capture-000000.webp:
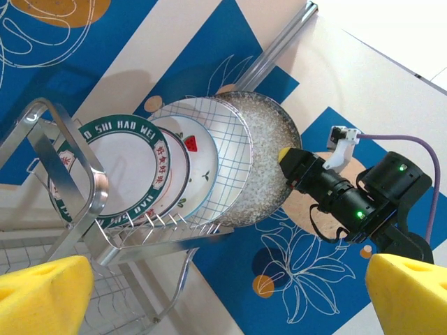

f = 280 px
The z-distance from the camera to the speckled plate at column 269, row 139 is 49.5 cm.
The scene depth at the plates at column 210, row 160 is 46.8 cm.
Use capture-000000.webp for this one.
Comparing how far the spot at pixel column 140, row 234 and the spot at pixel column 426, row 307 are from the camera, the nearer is the spot at pixel column 426, row 307.
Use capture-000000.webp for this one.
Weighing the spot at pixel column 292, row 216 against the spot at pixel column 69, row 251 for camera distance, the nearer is the spot at pixel column 69, row 251.
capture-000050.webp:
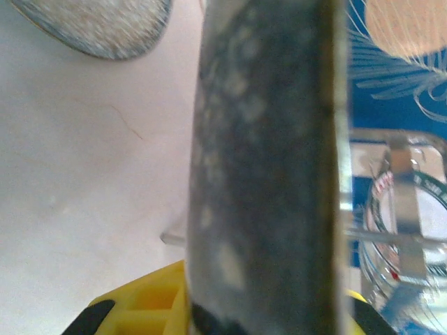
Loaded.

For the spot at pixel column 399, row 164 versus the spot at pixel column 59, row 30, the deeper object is the spot at pixel column 399, row 164.
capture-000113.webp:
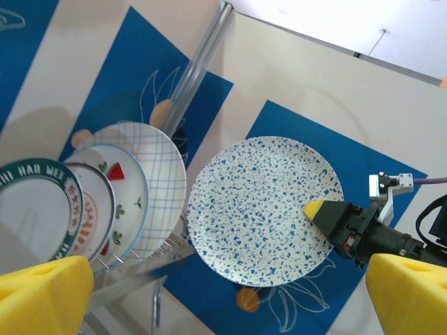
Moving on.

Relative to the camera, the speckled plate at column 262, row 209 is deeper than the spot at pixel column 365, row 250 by 10.1 cm.
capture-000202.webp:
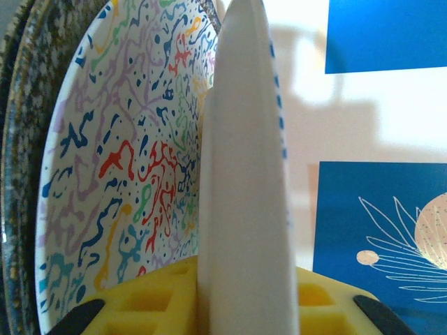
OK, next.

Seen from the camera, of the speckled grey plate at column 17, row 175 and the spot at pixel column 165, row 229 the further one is the spot at pixel column 165, row 229.
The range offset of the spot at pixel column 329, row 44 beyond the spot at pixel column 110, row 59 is 22.0 cm.
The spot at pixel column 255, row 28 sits 6.8 cm from the camera.
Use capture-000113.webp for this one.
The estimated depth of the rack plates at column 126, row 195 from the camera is 42.5 cm.
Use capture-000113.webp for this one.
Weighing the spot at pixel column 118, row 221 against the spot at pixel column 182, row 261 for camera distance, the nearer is the spot at pixel column 118, row 221.
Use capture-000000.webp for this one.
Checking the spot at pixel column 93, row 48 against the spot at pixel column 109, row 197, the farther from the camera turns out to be the spot at pixel column 93, row 48.
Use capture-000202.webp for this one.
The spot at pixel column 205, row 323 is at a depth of 6.3 cm.
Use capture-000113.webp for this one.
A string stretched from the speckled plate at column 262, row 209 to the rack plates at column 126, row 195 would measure 21.5 cm.
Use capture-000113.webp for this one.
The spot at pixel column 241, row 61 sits 78.0 cm from the camera.
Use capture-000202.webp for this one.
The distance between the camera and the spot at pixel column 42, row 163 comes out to 7.1 cm.
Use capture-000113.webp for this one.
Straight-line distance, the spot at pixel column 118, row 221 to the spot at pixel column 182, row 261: 16.3 cm.
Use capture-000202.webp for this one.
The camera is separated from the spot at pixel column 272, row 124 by 6.0 cm.
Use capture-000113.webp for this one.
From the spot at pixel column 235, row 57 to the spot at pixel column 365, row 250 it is 63.0 cm.
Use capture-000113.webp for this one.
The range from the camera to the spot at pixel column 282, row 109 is 72.7 cm.
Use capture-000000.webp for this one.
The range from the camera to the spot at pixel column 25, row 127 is 38.4 cm.
